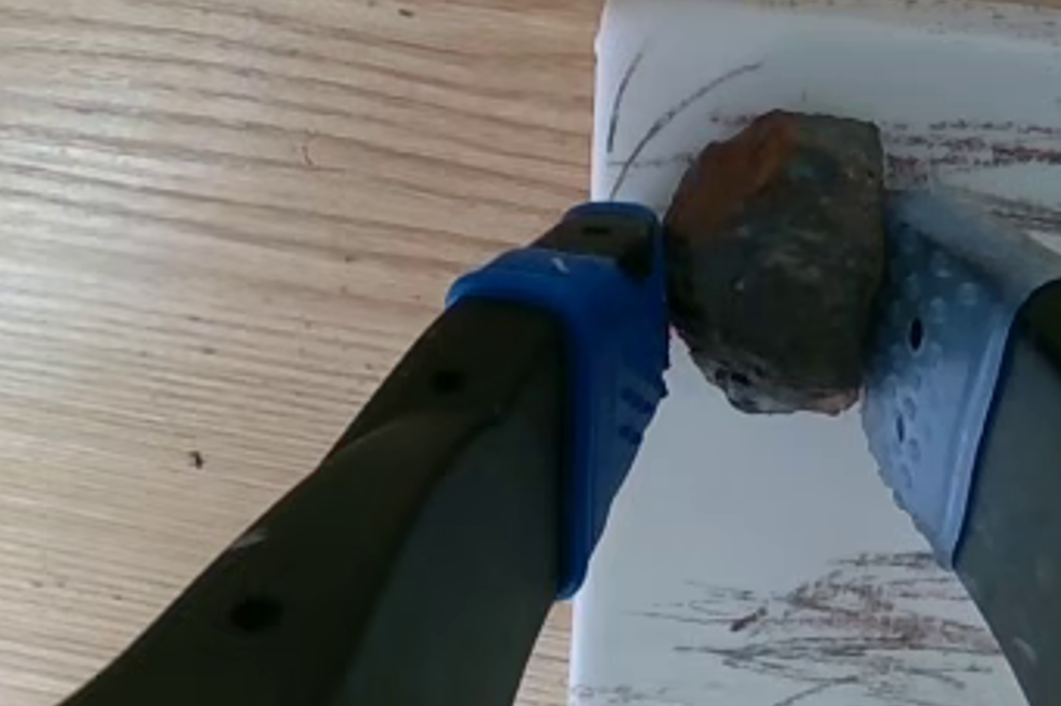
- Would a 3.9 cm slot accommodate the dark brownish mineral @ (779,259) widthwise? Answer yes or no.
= yes
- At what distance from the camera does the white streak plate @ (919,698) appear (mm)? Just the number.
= 143
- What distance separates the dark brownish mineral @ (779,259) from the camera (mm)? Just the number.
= 126
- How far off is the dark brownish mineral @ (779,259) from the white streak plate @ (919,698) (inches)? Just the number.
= 2.3
